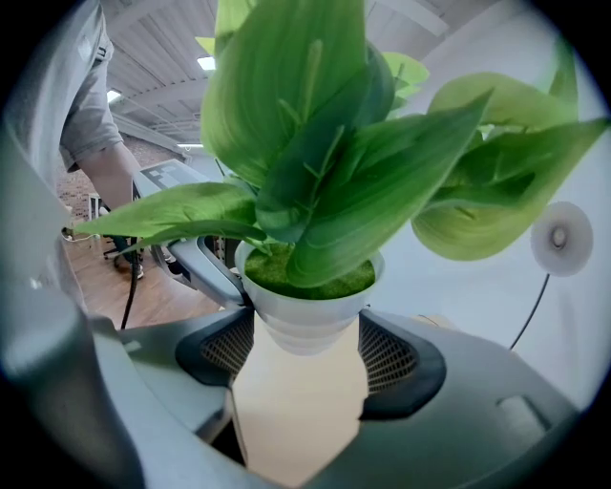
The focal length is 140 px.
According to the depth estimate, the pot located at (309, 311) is 2.6 inches from the camera.
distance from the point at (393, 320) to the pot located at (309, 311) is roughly 1.9 inches
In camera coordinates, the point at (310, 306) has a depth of 2.5 inches.
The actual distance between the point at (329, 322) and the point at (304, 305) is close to 0.9 inches.
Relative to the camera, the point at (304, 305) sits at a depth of 2.5 inches.
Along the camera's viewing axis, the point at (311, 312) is 2.6 inches out.
